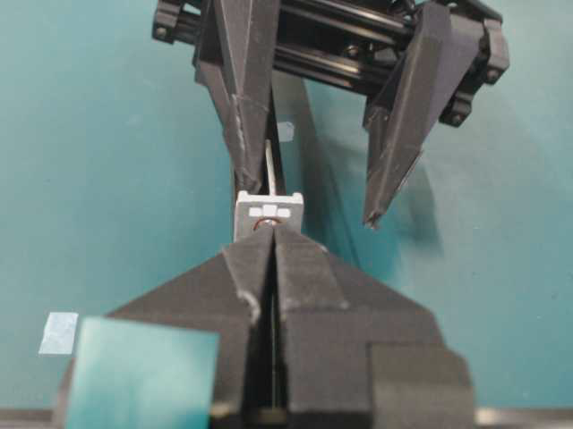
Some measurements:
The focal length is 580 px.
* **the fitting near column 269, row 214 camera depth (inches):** 7.1
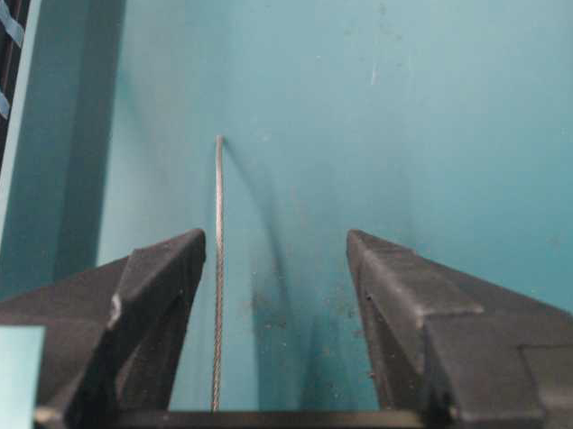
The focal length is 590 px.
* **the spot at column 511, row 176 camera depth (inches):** 8.1
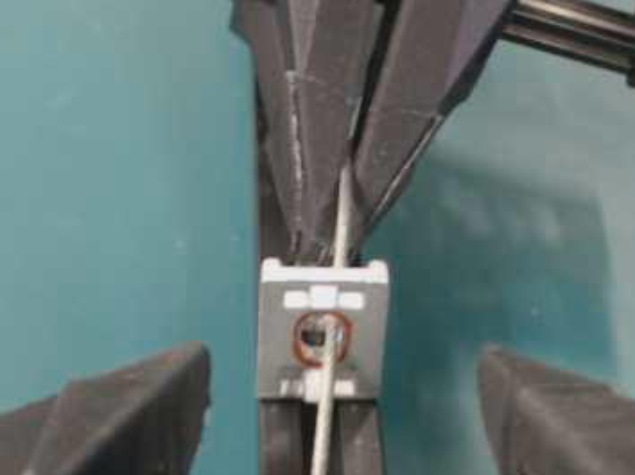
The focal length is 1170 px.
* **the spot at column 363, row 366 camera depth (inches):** 7.3
